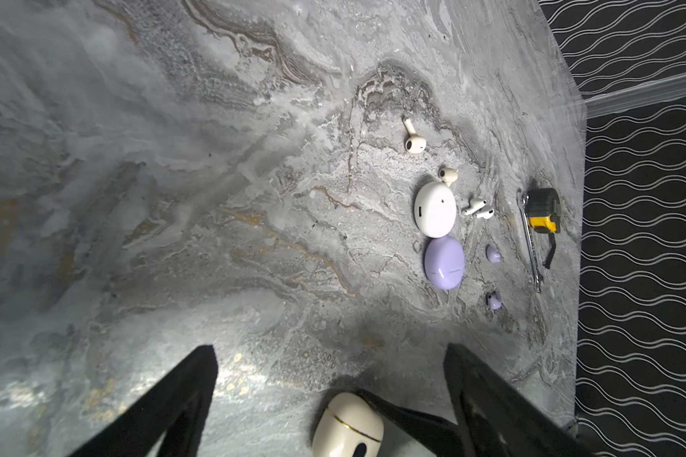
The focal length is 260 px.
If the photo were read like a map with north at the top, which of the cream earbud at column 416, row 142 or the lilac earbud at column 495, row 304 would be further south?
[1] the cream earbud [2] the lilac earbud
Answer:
[2]
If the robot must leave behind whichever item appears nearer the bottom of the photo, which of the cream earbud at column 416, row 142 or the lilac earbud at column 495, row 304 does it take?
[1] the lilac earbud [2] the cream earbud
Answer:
[2]
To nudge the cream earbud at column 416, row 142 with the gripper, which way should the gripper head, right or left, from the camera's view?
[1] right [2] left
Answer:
[1]
